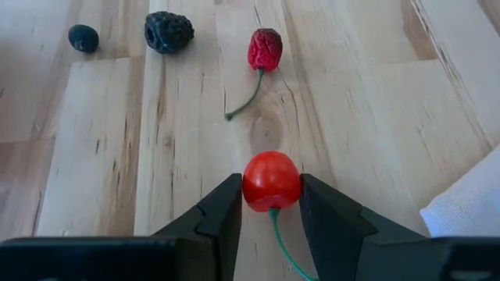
<question>Which side of the blackberry is its near side to the gripper, left or right, as the camera sees it?</question>
<answer>right</answer>
<question>Suppose the picture is spun 180°: on which side of the blackberry does the small red cherry at [272, 179] land, right or left?</question>
<answer>left</answer>
<question>If a torch held at the camera lights two identical objects, which ends up lit more strongly, the small red cherry at [272, 179] or the blackberry?</question>
<answer>the small red cherry</answer>
